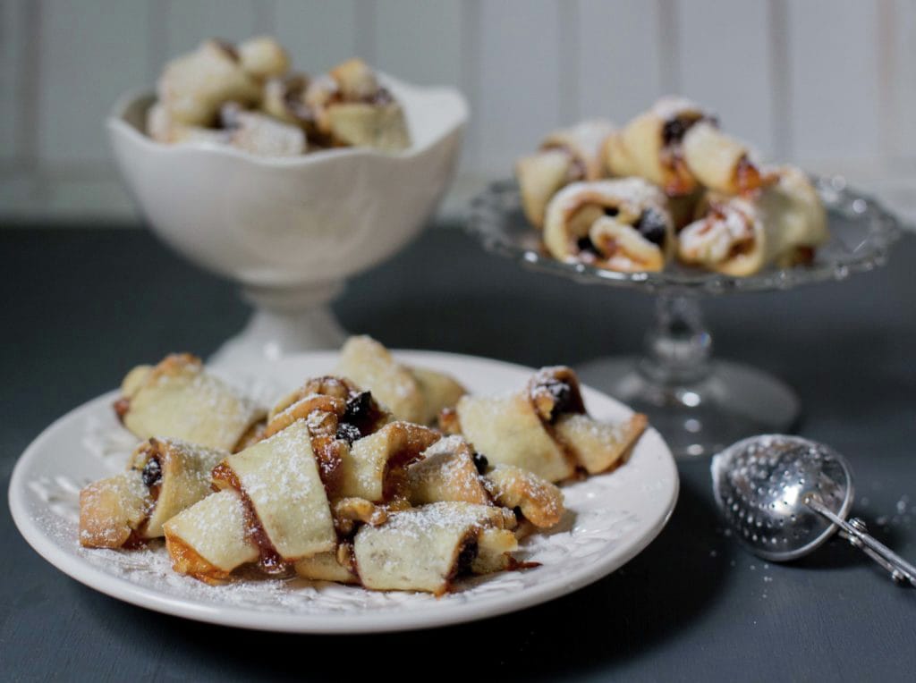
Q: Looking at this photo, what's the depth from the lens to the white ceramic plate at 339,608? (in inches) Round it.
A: 23 inches
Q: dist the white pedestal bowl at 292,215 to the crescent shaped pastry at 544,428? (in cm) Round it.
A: 18 centimeters
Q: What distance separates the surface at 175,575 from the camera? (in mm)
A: 599 millimeters
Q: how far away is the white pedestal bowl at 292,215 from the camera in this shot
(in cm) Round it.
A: 78 centimeters
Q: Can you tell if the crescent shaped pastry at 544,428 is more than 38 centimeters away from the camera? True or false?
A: true
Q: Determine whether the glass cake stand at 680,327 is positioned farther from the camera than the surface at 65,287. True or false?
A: false
